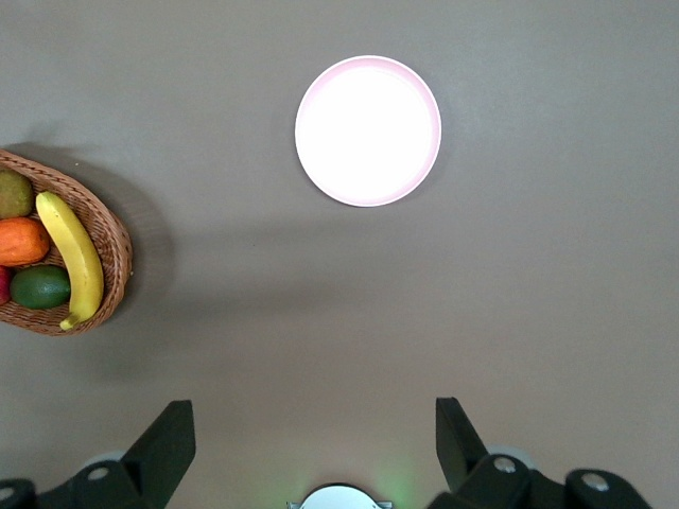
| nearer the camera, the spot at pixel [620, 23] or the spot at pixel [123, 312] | spot at pixel [620, 23] |
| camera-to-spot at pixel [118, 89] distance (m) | 0.580 |
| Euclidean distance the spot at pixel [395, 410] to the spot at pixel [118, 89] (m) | 0.646 |
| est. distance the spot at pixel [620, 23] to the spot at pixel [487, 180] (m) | 0.252 |
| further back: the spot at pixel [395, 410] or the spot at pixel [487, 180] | spot at pixel [395, 410] |
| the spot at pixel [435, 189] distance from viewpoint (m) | 0.588 |
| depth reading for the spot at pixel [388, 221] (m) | 0.602 |
